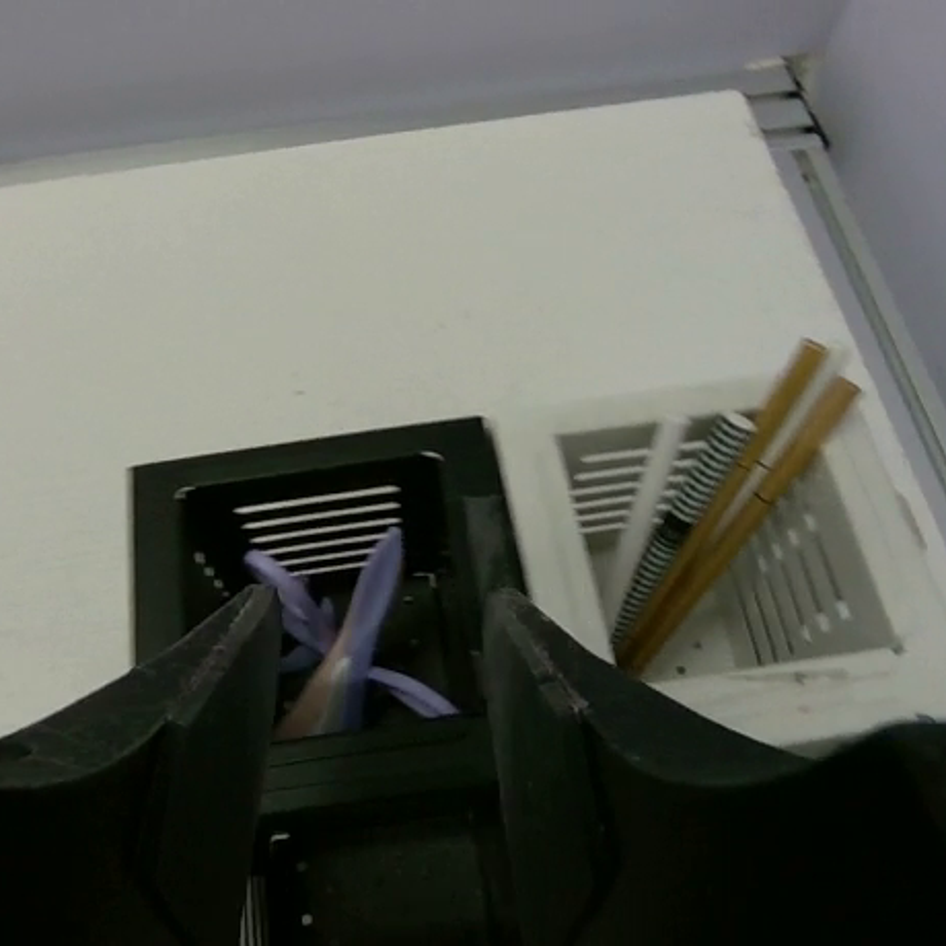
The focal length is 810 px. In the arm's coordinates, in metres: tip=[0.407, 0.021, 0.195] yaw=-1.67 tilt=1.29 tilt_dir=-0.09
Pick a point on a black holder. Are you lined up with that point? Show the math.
Black holder: pixel (155, 539)
Going straight down, the gripper lands at: (404, 748)
Gap right in the picture ~ -0.066 m
Gap up in the picture ~ 0.040 m
Picture right, in the arm's axes = (cos(yaw), sin(yaw)) = (cos(-1.67), sin(-1.67)) = (-0.099, -0.995)
Picture up, in the arm's axes = (-sin(yaw), cos(yaw)) = (0.995, -0.099)
Move = gap right * picture right + gap up * picture up = -0.066 * (-0.099, -0.995) + 0.040 * (0.995, -0.099) = (0.046, 0.062) m
New position = tip + move = (0.407, 0.021) + (0.046, 0.062) = (0.453, 0.083) m
Distance to move = sqrt(0.046**2 + 0.062**2) = 0.077 m
Lined up (within 0.02 m)? 0.077 >= 0.02, so no
